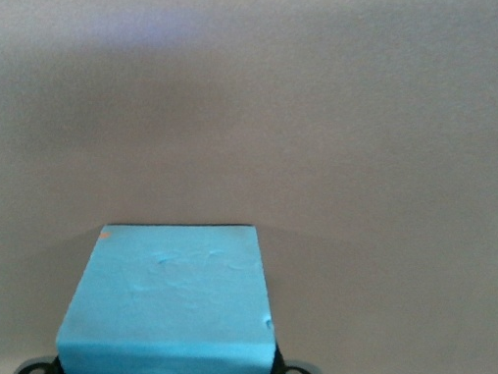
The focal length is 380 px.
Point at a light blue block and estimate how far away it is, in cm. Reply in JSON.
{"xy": [168, 343], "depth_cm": 10.7}
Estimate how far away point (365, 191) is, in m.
0.14
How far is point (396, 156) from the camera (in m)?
0.14
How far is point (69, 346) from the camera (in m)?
0.11
